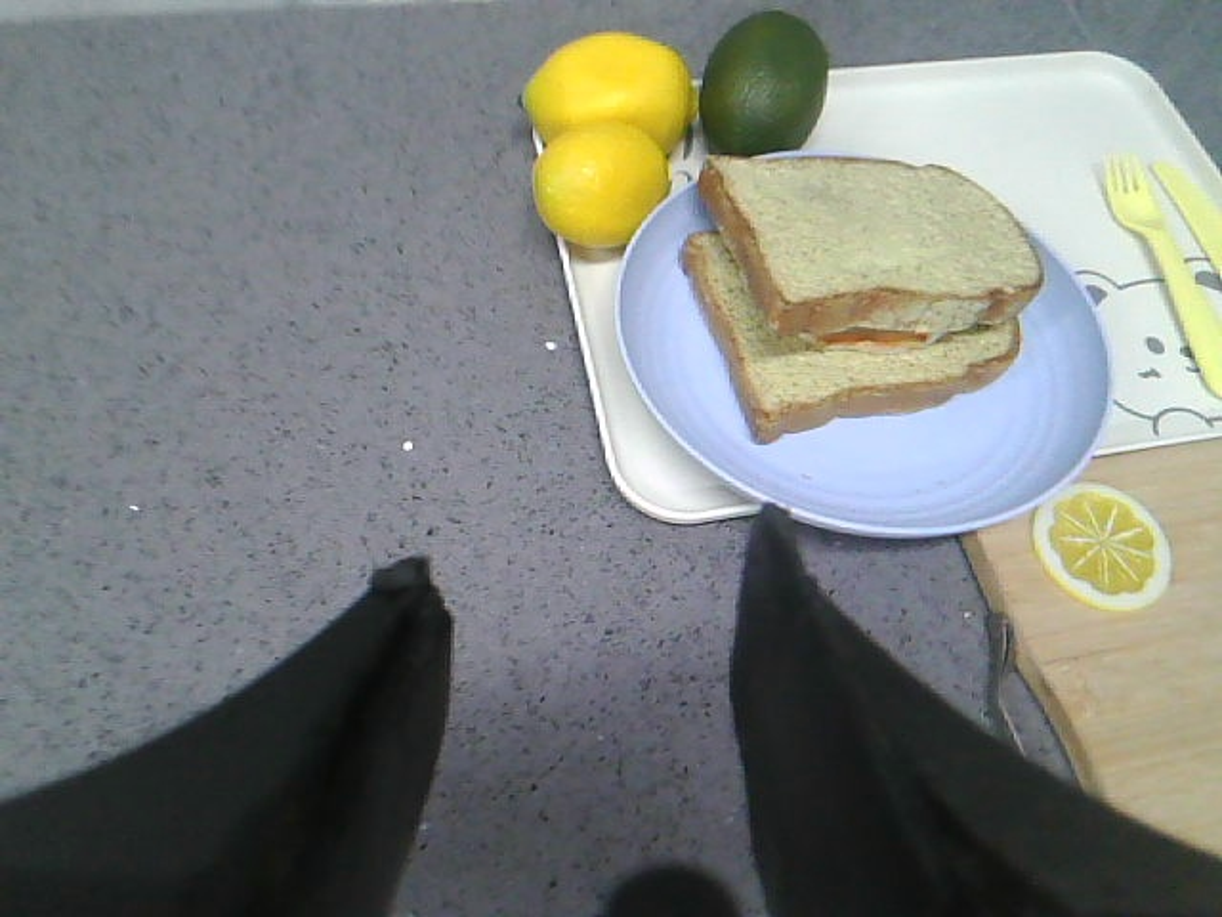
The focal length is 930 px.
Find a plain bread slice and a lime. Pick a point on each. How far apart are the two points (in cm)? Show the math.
Plain bread slice: at (869, 241), depth ≈ 41.0 cm
Lime: at (764, 81), depth ≈ 47.3 cm
Offset in the image plane ≈ 9.9 cm
Depth offset = 47.3 − 41.0 = 6.3 cm
Straight-line distance = √(offset in the image plane² + depth offset²) = √(9.9² + 6.3²) = 11.7 cm
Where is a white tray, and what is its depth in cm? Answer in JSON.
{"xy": [955, 107], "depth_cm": 56.0}
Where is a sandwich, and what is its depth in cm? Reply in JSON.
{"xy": [860, 363], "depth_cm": 41.8}
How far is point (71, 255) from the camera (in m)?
0.46
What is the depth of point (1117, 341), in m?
0.48
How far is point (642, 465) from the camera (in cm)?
41.9
